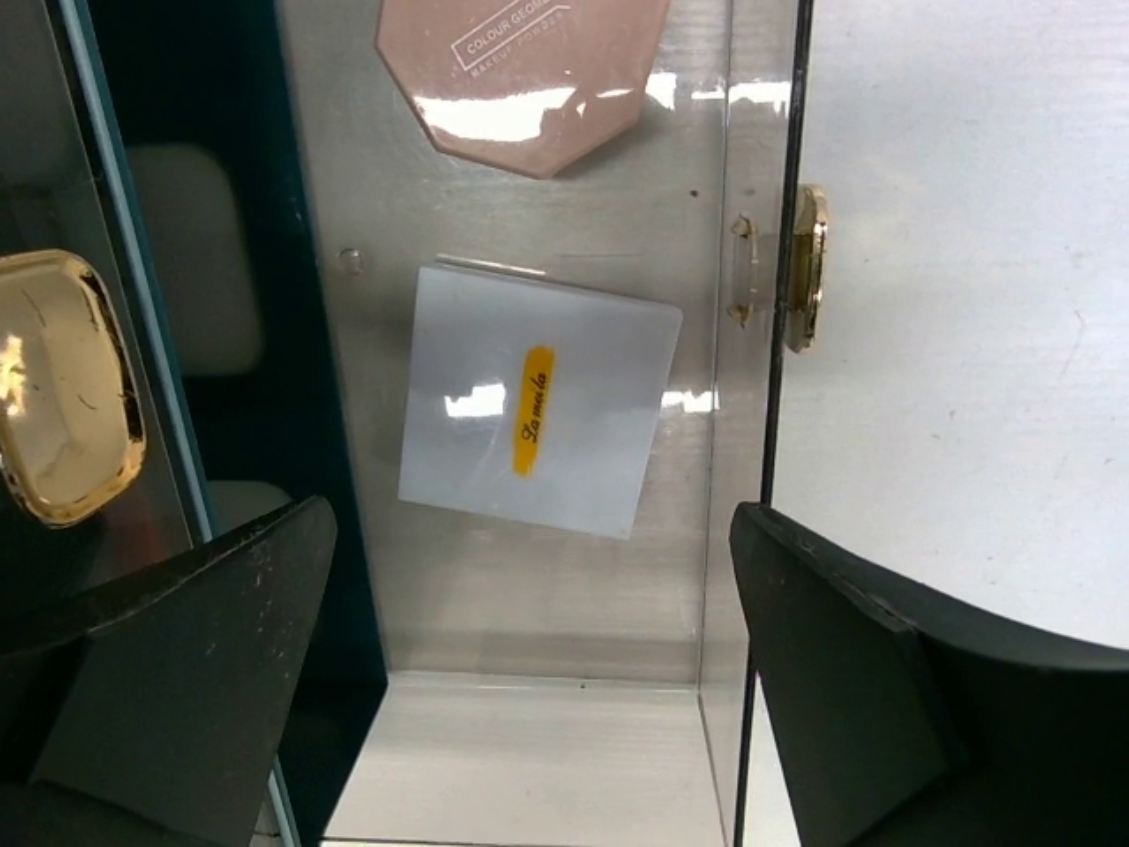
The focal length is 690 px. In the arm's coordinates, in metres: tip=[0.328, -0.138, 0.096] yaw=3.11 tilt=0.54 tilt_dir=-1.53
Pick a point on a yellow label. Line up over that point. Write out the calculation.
Yellow label: at (535, 420)
Spot straight below the gripper: (552, 406)
Error right in the picture: about -0.005 m
Error up in the picture: about -0.005 m
Picture right, in the arm's axes = (cos(yaw), sin(yaw)) = (cos(3.11), sin(3.11)) = (-1.000, 0.032)
Picture up, in the arm's axes = (-sin(yaw), cos(yaw)) = (-0.032, -1.000)
Move = error right * picture right + error up * picture up = -0.005 * (-1.000, 0.032) + (-0.005) * (-0.032, -1.000) = (0.005, 0.005) m
Goal = tip + move = (0.328, -0.138) + (0.005, 0.005) = (0.333, -0.133) m
Distance to move = sqrt(0.005^2 + 0.005^2) = 0.007 m
Lined up before moving (within 0.02 m)? 0.007 < 0.02, so yes
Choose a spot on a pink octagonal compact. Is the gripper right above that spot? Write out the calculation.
Pink octagonal compact: at (524, 69)
Spot straight below the gripper: (552, 406)
Error right in the picture: about -0.004 m
Error up in the picture: about 0.092 m
Picture right, in the arm's axes = (cos(yaw), sin(yaw)) = (cos(3.11), sin(3.11)) = (-1.000, 0.032)
Picture up, in the arm's axes = (-sin(yaw), cos(yaw)) = (-0.032, -1.000)
Move = error right * picture right + error up * picture up = -0.004 * (-1.000, 0.032) + 0.092 * (-0.032, -1.000) = (0.001, -0.092) m
Goal = tip + move = (0.328, -0.138) + (0.001, -0.092) = (0.329, -0.230) m
Distance to move = sqrt(0.001^2 + (-0.092)^2) = 0.092 m
Lined up (within 0.02 m)? 0.092 >= 0.02, so no
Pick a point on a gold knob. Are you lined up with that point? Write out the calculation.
Gold knob: at (808, 267)
Spot straight below the gripper: (552, 406)
Error right in the picture: about 0.060 m
Error up in the picture: about 0.050 m
Picture right, in the arm's axes = (cos(yaw), sin(yaw)) = (cos(3.11), sin(3.11)) = (-1.000, 0.032)
Picture up, in the arm's axes = (-sin(yaw), cos(yaw)) = (-0.032, -1.000)
Move = error right * picture right + error up * picture up = 0.060 * (-1.000, 0.032) + 0.050 * (-0.032, -1.000) = (-0.062, -0.048) m
Goal = tip + move = (0.328, -0.138) + (-0.062, -0.048) = (0.266, -0.186) m
Distance to move = sqrt((-0.062)^2 + (-0.048)^2) = 0.078 m
Lined up (within 0.02 m)? 0.078 >= 0.02, so no
